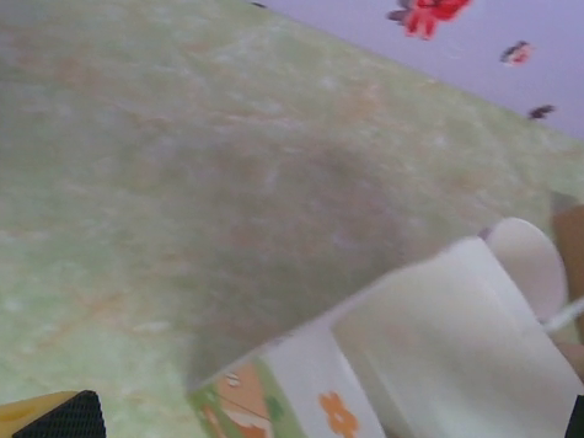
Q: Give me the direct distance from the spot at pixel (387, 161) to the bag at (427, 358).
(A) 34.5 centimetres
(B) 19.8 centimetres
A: A
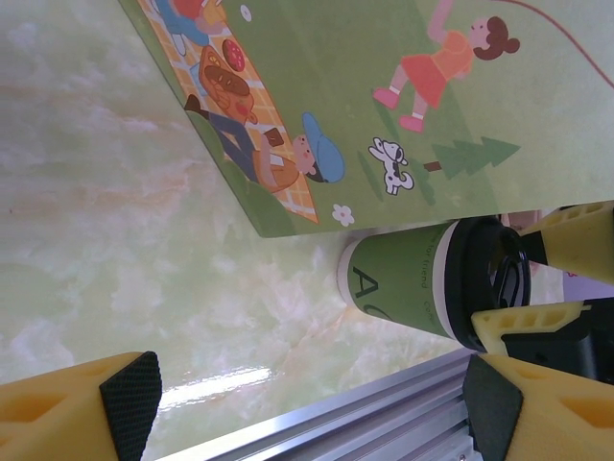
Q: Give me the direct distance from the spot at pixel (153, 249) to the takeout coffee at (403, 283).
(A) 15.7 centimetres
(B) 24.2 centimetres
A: A
